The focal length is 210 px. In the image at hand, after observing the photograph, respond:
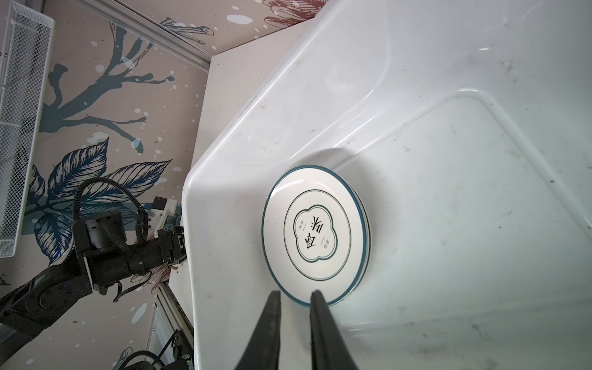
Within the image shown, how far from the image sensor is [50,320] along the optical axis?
322 millimetres

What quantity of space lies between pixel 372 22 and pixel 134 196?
0.740 meters

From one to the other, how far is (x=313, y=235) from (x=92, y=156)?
63.5cm

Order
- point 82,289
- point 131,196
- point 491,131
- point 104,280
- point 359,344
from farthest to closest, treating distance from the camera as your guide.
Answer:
point 131,196
point 104,280
point 82,289
point 359,344
point 491,131

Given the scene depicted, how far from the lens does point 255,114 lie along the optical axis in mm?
229

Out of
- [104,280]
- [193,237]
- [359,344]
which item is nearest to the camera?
[359,344]

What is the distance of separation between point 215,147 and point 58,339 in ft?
2.542

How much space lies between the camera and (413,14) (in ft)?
0.573

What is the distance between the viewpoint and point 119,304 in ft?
2.162

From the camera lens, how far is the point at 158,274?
725 mm

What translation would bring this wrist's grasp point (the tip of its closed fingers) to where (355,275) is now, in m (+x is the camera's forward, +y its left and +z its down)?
(0.145, -0.071, 0.051)

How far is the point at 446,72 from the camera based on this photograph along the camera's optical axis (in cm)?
22.5

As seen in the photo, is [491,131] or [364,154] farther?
[364,154]

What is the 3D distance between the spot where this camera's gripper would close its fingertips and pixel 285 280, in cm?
23.4

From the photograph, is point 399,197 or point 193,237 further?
point 193,237

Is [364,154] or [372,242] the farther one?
[364,154]

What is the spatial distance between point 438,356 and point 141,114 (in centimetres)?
79.4

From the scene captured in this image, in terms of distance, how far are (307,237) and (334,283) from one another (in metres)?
0.068

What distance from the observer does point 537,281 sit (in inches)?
6.73

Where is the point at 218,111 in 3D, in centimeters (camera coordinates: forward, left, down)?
(57.9, 21.2, -18.3)

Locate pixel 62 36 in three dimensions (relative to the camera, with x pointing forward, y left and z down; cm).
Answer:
(47.4, 53.1, -31.2)

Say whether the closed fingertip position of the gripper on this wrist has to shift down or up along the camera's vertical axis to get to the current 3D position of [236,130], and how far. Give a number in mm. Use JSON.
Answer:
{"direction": "up", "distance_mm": 107}

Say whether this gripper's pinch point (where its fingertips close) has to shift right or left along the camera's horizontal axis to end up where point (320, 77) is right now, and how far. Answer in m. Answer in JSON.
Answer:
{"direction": "right", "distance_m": 0.027}

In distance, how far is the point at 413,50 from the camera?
20.7 cm

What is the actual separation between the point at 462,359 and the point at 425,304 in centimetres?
4.7

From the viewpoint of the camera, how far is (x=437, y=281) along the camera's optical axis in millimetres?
214

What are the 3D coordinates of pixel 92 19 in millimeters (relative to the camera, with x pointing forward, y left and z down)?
(500, 490, -367)
